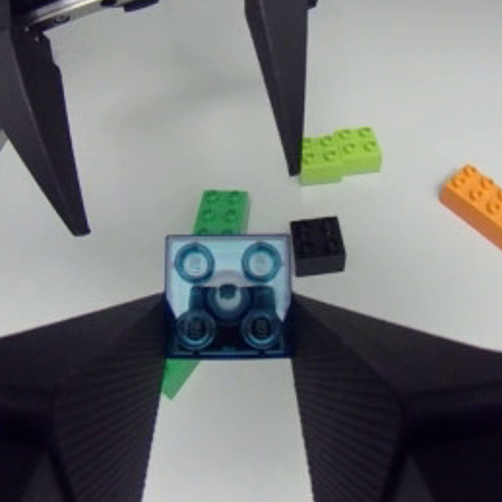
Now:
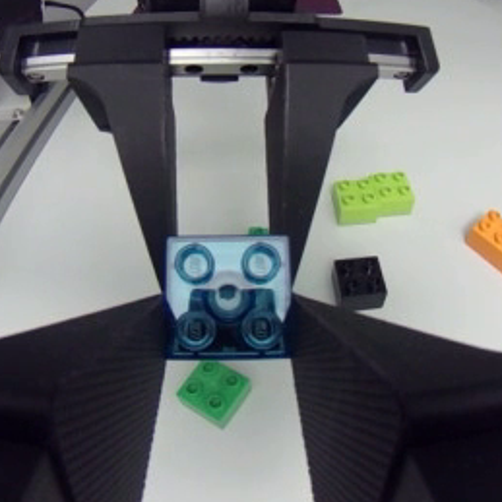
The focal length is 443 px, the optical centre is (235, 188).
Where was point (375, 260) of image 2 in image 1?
[333, 220]
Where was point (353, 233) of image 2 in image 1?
[316, 193]
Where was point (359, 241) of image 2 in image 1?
[321, 201]
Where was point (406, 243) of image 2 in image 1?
[372, 202]
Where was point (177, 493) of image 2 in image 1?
hidden
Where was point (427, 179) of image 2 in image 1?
[399, 135]
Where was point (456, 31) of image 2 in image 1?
out of view
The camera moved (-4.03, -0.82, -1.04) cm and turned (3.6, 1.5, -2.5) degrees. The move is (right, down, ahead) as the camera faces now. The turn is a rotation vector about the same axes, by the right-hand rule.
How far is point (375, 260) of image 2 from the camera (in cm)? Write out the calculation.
Match in image 1: (333, 220)
Lens distortion: too large to triangulate
Depth by eye: about 28.5 cm
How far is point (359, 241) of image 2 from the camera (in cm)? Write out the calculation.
Match in image 1: (321, 201)
Lens distortion: small
With the camera's turn undone = (321, 201) rotated by (-3.6, -1.5, 2.5) degrees = (308, 232)
Shift in x = 308 - 359 = -51 px
Pixels from centre = 308 - 235 = 73 px
Depth = (focal length * move right - pixels from centre * move ahead) / shift = (443 * (-4.03) - 73 * (-1.04)) / (-51) = (-1785.29 - (-75.92)) / (-51) = -1709.37 / (-51) = 33.5 cm
